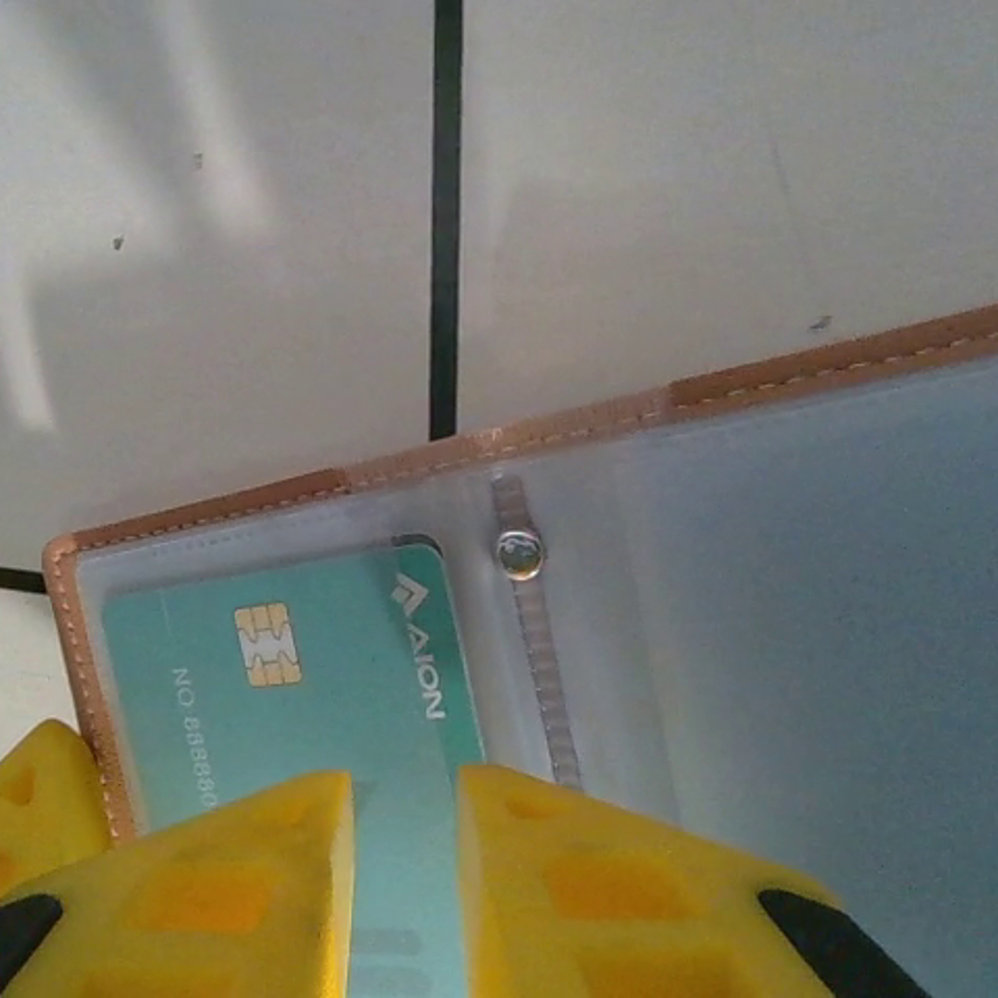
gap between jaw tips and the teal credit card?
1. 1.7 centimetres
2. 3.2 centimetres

2

